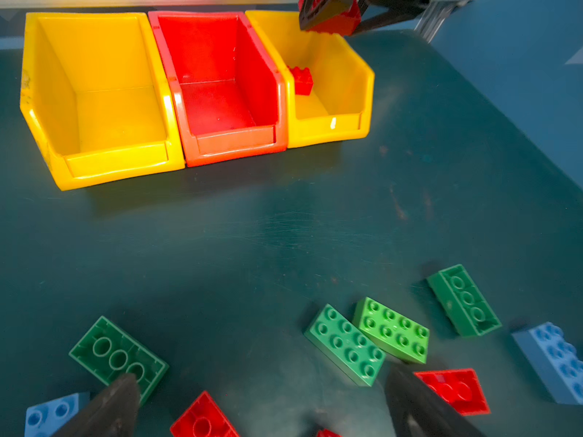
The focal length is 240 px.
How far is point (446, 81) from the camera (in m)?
0.475
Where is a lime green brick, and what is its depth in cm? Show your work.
Pixel: (394, 333)
Endpoints: (382, 349), (400, 314)
Span in the image = sqrt((400 - 382)^2 + (349 - 314)^2) = 39 px
Real span: about 3.6 cm
Distance = focal length * real span / span in the image = 240 * 3.6 / 39 = 22.2 cm
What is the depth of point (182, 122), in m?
0.235
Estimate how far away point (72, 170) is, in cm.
22.0
